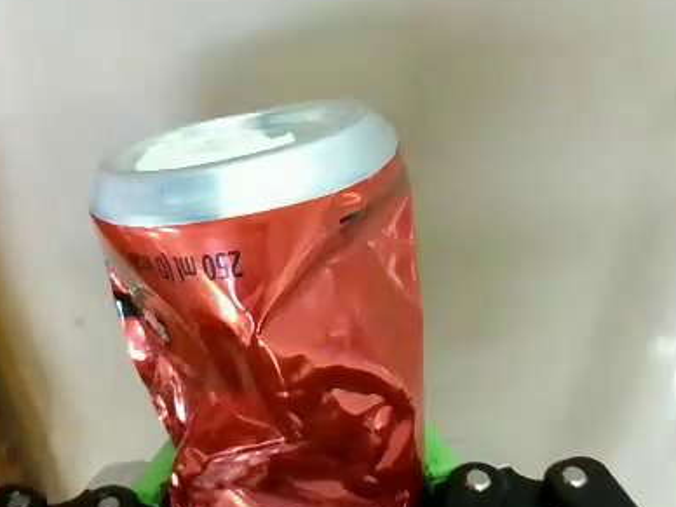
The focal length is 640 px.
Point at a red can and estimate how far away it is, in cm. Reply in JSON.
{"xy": [258, 234], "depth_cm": 9.2}
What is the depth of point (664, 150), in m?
0.14
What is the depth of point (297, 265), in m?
0.10
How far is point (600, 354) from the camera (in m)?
0.16
